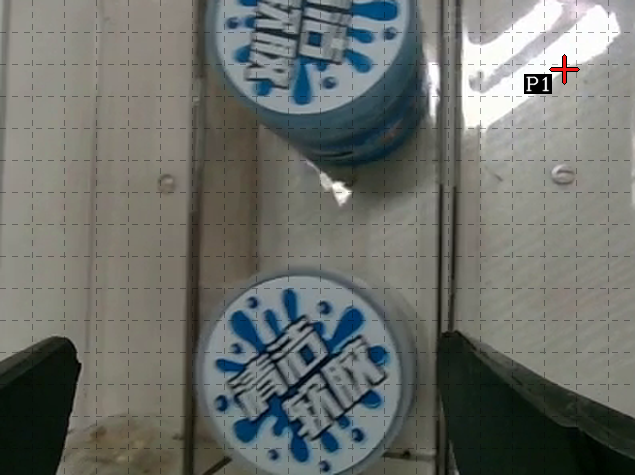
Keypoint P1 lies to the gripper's right.
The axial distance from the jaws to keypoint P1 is 0.12 m.
